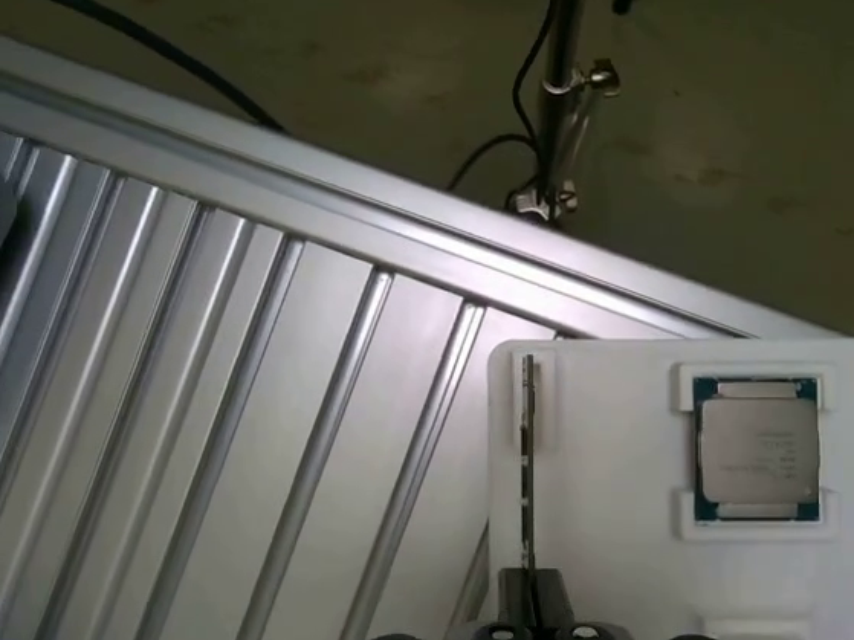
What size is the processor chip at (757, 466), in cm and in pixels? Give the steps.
Actual span ≈ 5.0 cm
Endpoints: (756, 381), (758, 519)
Span in the image = √((758 - 756)² + (519 - 381)²) = 138 px
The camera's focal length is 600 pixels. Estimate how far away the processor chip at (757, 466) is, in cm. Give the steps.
Depth = focal length · actual span / span in the image = 600 · 5.0 / 138 = 21.7 cm
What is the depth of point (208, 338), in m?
0.25
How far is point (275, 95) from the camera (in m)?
1.13
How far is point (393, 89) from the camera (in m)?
1.13
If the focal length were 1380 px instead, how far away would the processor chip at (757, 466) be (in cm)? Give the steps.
Depth = focal length · actual span / span in the image = 1380 · 5.0 / 138 = 50.0 cm
